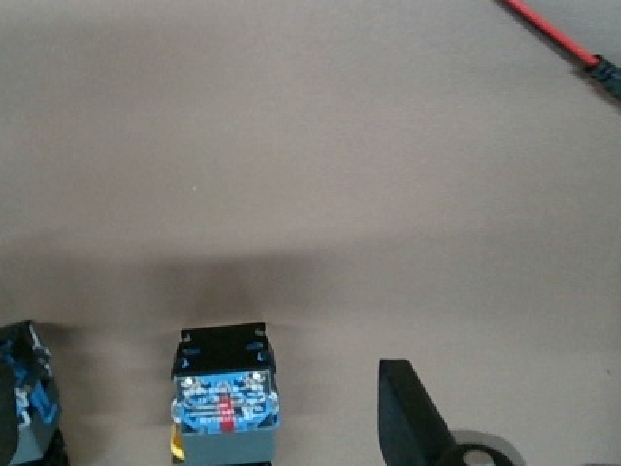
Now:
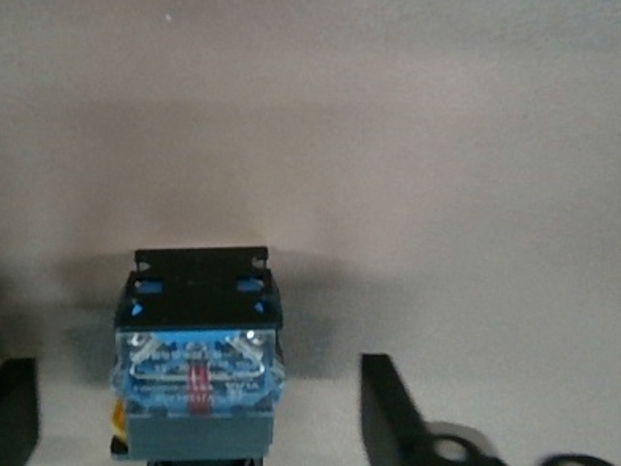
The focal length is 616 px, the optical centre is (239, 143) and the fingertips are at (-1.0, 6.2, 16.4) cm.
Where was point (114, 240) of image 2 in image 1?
[168, 325]
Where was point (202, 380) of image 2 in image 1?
[227, 407]
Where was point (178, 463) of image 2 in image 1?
out of view
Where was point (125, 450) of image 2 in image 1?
[182, 461]
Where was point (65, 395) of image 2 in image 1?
[139, 436]
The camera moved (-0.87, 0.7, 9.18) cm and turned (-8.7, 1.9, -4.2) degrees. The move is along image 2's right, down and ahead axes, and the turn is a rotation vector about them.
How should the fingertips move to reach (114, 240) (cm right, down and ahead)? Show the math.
Same point in image 1: (168, 325)
Lens distortion: small
Without the rotation = (168, 325) rotated by (8.7, -1.9, 4.2) degrees = (140, 221)
Parallax in x = 140 - 114 = 26 px
Pixels from centre = 140 - 239 = -99 px
Depth = (focal length · move right - pixels from centre · move ahead) / parallax = (616 · (-0.87) - (-99) · 9.18) / 26 = (-535.92 - (-908.82)) / 26 = 372.9 / 26 = 14.3 cm
Right of the camera = (x - centre x) · depth / focal length = (114 - 239) · 14.3 / 616 = -2.9 cm
Down from the camera = (y - centre y) · depth / focal length = (240 - 143) · 14.3 / 616 = 2.3 cm
Offset = (right, down, depth) - fingertips = (-2.9, 2.3, 14.3) - (-1.0, 6.2, 16.4) = (-1.9, -3.9, -2.1) cm
Would closing now pinch that exact spot? no
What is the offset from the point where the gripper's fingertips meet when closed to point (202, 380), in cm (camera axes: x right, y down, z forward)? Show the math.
Same point in image 1: (227, 407)
Lens distortion: small
Without the rotation = (227, 407) rotated by (8.7, -1.9, 4.2) degrees = (193, 300)
Parallax in y = 300 - 380 = -80 px
Pixels from centre = 300 - 143 = 157 px
Depth = (focal length · move down - pixels from centre · move ahead) / parallax = (616 · 0.7 - 157 · 9.18) / (-80) = (431.2 - 1441.26) / (-80) = -1010.06 / (-80) = 12.6 cm
Right of the camera = (x - centre x) · depth / focal length = (202 - 239) · 12.6 / 616 = -0.8 cm
Down from the camera = (y - centre y) · depth / focal length = (380 - 143) · 12.6 / 616 = 4.8 cm
Offset = (right, down, depth) - fingertips = (-0.8, 4.8, 12.6) - (-1.0, 6.2, 16.4) = (0.2, -1.4, -3.8) cm
Would closing now pinch that exact spot? maybe
